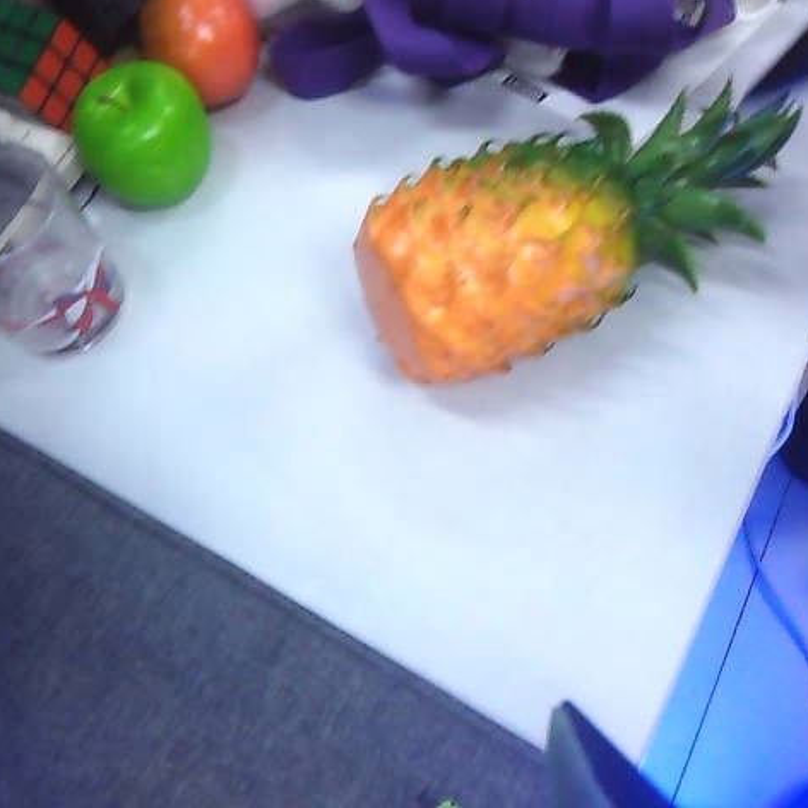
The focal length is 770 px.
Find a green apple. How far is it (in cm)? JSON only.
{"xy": [137, 118], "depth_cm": 44.1}
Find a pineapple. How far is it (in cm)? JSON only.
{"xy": [504, 252], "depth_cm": 31.9}
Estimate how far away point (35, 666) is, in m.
0.344
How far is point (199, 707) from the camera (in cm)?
32.5
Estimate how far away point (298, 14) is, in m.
0.490
